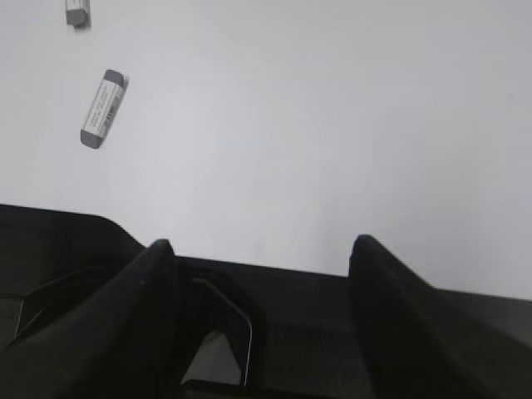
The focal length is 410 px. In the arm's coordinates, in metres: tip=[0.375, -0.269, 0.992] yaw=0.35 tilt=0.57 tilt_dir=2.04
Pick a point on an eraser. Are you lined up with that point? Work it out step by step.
Eraser: at (102, 109)
Spot straight below the gripper: (278, 251)
Gap right in the picture ≈ -0.144 m
Gap up in the picture ≈ 0.118 m
Picture right, in the arm's axes = (cos(yaw), sin(yaw)) = (cos(0.35), sin(0.35)) = (0.939, 0.343)
Picture up, in the arm's axes = (-sin(yaw), cos(yaw)) = (-0.343, 0.939)
Move = gap right × picture right + gap up × picture up = -0.144 × (0.939, 0.343) + 0.118 × (-0.343, 0.939) = (-0.176, 0.061) m
Target = tip + move = (0.375, -0.269) + (-0.176, 0.061) = (0.199, -0.208) m
Length of the move = √((-0.176)² + 0.061²) = 0.186 m
Lined up (within 0.02 m)? 0.186 ≥ 0.02, so no
